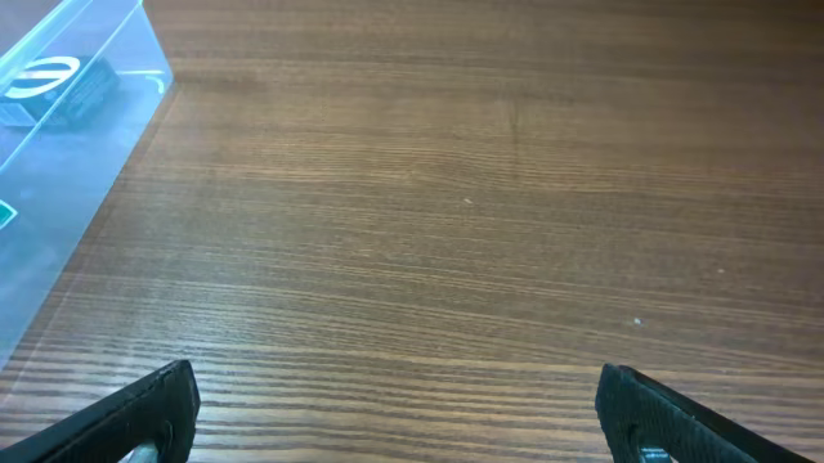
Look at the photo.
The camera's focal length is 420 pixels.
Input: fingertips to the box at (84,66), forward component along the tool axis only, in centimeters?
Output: 19.7 centimeters
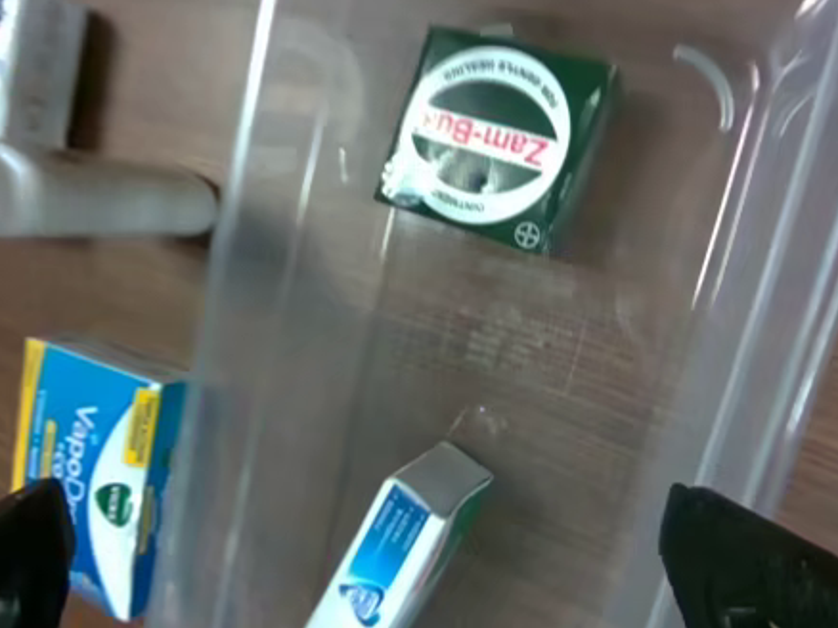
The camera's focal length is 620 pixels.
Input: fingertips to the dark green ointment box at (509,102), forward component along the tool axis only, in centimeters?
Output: 13.1 centimeters
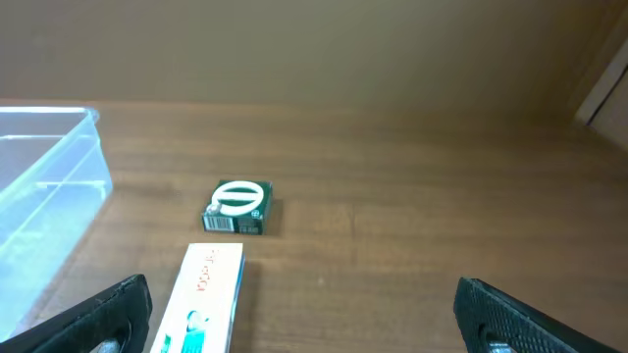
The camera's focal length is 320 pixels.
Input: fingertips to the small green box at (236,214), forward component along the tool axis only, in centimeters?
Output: 20.9 centimeters
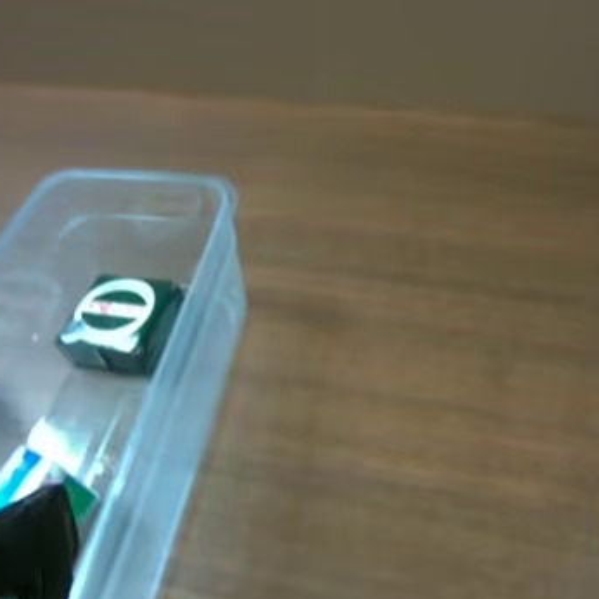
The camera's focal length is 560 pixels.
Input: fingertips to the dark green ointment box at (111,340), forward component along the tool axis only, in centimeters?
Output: 24.8 centimeters
